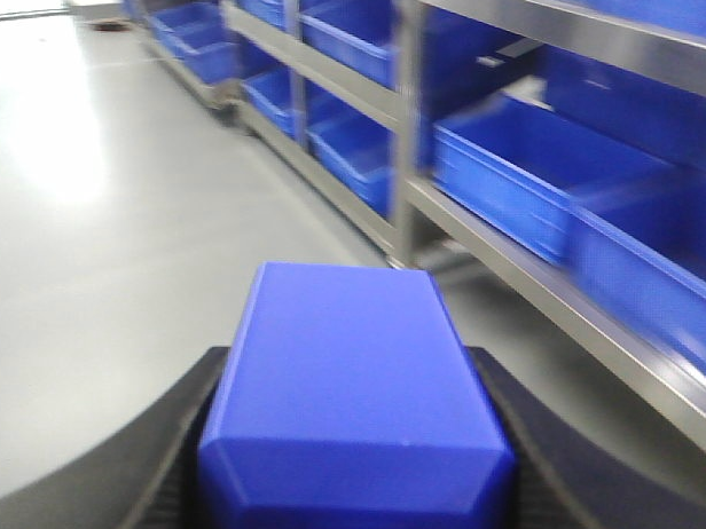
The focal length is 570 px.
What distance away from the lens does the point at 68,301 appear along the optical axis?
1670mm

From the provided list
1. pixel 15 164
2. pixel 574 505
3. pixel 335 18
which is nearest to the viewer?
pixel 574 505

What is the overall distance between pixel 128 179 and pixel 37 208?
0.35 meters

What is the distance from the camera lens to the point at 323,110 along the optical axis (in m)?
2.06

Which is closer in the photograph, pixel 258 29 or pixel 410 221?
pixel 410 221

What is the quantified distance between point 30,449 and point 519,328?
1213 millimetres

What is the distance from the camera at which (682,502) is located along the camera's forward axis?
0.07m

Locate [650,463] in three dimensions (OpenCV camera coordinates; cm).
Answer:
(62.1, 41.6, 121.2)

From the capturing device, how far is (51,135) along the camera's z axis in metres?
2.65

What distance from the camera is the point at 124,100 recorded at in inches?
118.95

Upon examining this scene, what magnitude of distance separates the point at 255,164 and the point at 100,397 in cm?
127.1

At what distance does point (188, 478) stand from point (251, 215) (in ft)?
6.59

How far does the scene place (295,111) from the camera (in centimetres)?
205.5

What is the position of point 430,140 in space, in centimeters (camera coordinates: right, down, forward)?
(19.6, -31.6, 143.1)

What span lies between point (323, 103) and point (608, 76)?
102.9cm

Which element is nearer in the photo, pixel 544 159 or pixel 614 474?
pixel 614 474

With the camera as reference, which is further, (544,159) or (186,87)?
(186,87)

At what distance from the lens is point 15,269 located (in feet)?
5.92

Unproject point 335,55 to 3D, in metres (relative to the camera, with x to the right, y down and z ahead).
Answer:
(-0.052, -0.619, 1.660)

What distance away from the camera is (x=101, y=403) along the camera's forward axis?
136.3 cm

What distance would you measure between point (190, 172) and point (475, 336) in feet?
4.63

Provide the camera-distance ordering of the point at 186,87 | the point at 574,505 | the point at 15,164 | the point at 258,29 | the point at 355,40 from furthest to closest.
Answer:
the point at 186,87 → the point at 15,164 → the point at 258,29 → the point at 355,40 → the point at 574,505

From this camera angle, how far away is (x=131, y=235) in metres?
1.96
